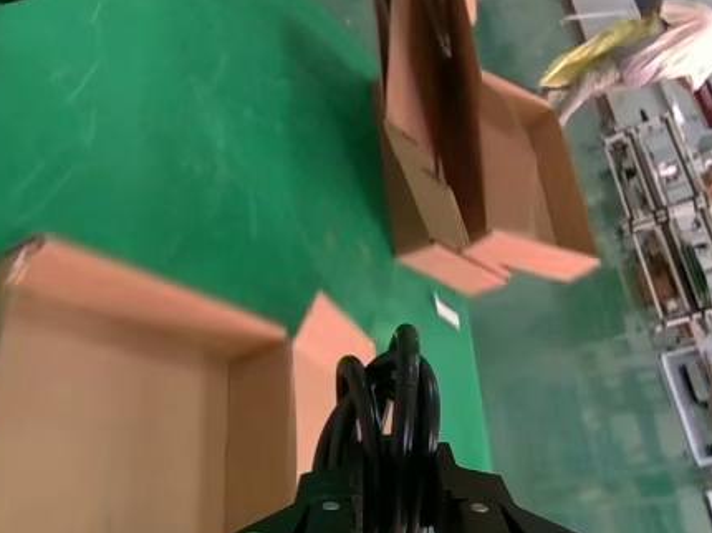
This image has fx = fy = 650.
Of the point at (696, 273) and the point at (5, 194), the one sitting further away is the point at (696, 273).
Seen from the camera, the point at (684, 225) lies at a depth of 5.3 m.
Along the camera's viewing axis, the point at (570, 194) is 0.8 m out.
The image puts the point at (60, 197) at a depth of 0.4 m.
The point at (578, 474) sits 2.9 m from the camera.
Relative to the camera, the point at (615, 297) sits at a depth of 4.5 m.
